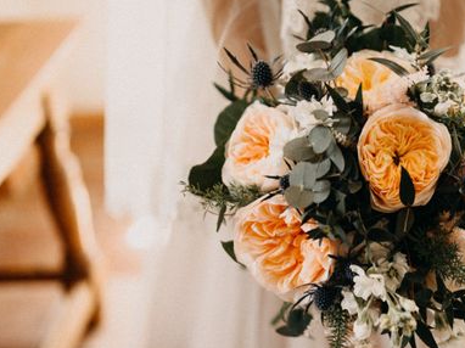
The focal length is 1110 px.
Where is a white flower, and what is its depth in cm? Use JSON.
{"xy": [308, 111], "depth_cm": 94.1}
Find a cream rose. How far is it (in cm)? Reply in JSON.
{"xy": [399, 151], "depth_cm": 91.5}
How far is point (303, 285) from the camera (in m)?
0.949
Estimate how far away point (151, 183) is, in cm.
114.5
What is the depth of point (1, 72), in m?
1.397
